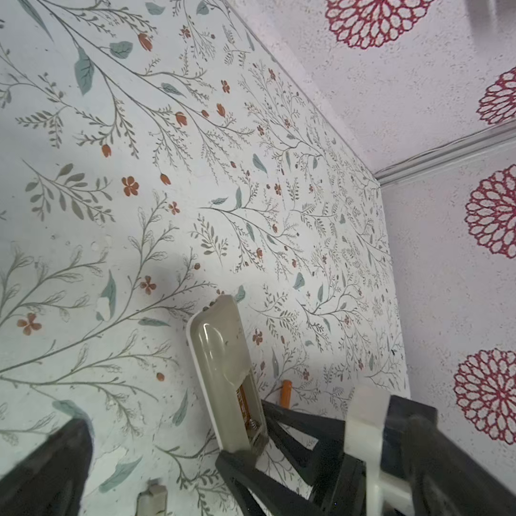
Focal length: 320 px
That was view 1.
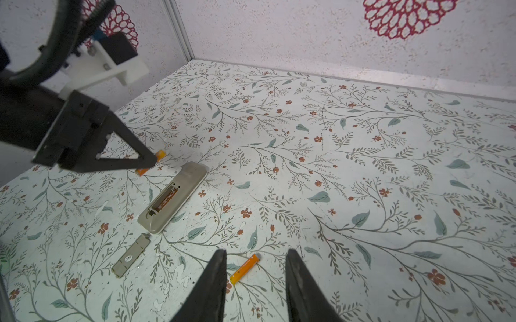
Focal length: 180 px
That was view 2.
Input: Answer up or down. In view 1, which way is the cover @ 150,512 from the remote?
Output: down
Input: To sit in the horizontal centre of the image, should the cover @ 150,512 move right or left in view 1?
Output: right
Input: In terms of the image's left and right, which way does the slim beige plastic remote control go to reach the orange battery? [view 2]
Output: right
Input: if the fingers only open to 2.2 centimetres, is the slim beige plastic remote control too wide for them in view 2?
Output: Yes.
